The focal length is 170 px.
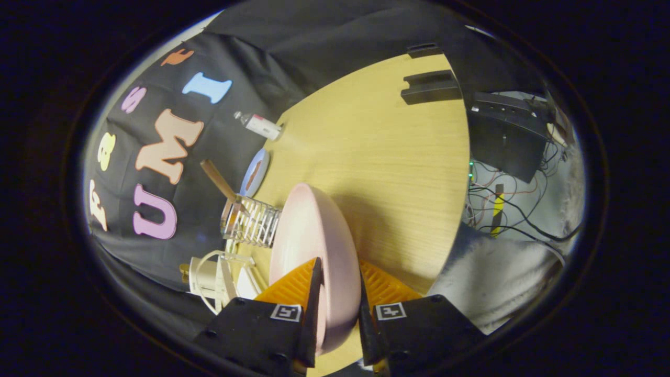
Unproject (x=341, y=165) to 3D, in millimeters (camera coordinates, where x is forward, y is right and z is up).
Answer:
(239, 2, 48)

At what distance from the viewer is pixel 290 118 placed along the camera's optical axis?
54.5cm

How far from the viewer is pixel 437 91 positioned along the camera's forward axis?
0.135 meters

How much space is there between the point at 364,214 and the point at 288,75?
3.577 ft

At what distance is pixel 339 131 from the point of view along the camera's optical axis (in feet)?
0.899

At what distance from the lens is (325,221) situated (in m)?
0.107

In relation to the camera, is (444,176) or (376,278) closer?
(376,278)

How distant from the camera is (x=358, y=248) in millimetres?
172

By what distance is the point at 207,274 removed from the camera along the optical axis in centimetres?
37.1

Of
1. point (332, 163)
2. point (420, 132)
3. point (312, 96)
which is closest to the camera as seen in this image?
point (420, 132)

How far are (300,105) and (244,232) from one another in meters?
0.542

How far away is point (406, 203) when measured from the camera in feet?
0.501

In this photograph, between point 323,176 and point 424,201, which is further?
point 323,176

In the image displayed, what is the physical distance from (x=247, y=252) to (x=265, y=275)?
15.1 centimetres

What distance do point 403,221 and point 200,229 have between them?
3.237 ft

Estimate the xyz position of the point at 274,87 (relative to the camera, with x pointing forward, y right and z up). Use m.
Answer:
(0.753, -0.378, 0.724)

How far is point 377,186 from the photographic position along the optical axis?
0.603ft

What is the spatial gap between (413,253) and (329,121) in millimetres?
305

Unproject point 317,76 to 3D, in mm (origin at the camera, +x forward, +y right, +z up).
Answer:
(821, -135, 855)

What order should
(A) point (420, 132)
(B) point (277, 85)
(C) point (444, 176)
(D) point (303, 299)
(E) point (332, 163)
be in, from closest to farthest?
1. (D) point (303, 299)
2. (C) point (444, 176)
3. (A) point (420, 132)
4. (E) point (332, 163)
5. (B) point (277, 85)

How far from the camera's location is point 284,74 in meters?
0.740

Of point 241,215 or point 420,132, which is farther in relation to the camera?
point 241,215
